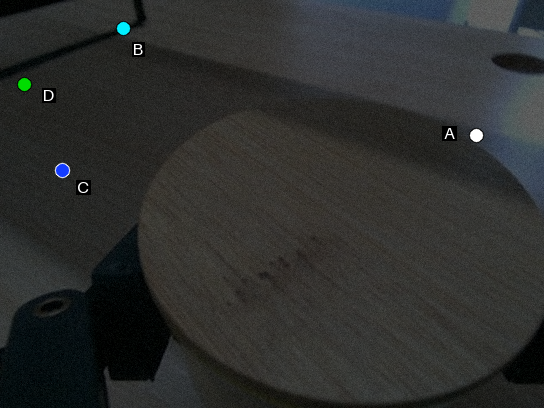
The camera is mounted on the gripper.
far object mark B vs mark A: mark B
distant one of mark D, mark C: mark D
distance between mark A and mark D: 0.357 m
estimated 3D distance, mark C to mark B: 0.259 m
